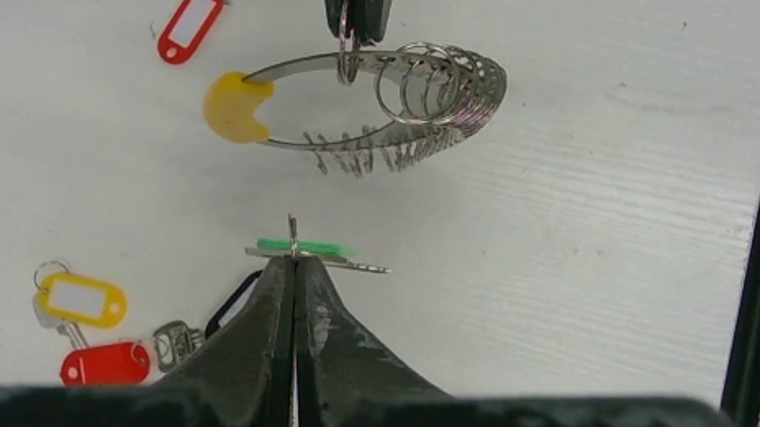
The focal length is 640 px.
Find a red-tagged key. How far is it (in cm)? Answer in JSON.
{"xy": [115, 364], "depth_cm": 31.3}
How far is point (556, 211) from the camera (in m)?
0.291
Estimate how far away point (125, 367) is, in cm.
31.2
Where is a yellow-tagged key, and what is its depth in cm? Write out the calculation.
Position in the image: (74, 298)
Edge pixels: (77, 320), (87, 279)
Size in pixels = √((87 - 77)² + (320 - 279)²) = 42 px
Actual size ≈ 2.1 cm
Depth = focal length × actual size / size in pixels = 640 × 2.1 / 42 = 32.0 cm
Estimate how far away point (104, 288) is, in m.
0.325
